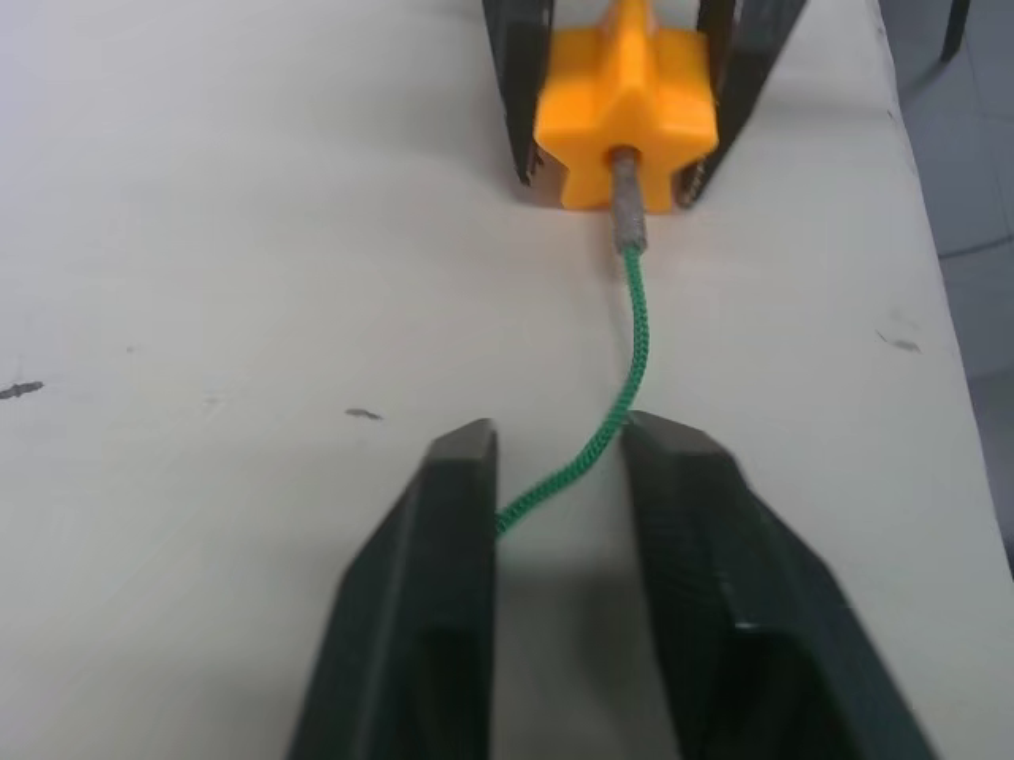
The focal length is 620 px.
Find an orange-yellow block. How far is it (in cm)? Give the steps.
Pixel: (628, 83)
Edges: (539, 106), (713, 106)
Apparent span = 713 − 539 = 174 px
True span ≈ 3.1 cm
Distance = focal length × true span ÷ apparent span = 620 × 3.1 ÷ 174 = 11.0 cm
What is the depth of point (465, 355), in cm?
11.2
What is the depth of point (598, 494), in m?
0.100
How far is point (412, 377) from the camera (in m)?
0.111
